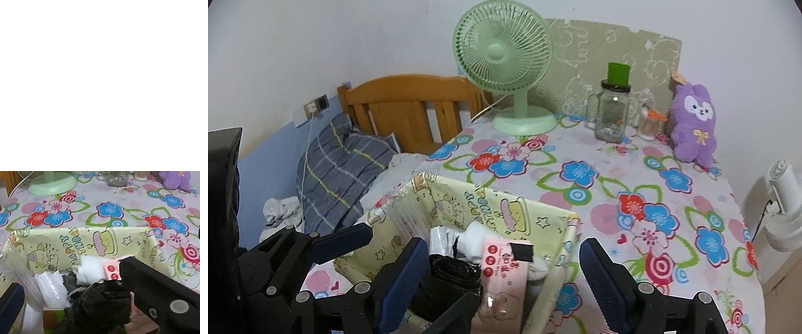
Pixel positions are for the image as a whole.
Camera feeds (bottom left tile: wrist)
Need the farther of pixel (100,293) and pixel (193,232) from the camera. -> Pixel (193,232)
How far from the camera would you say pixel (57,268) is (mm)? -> Around 247mm
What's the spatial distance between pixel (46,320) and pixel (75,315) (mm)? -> Around 54mm
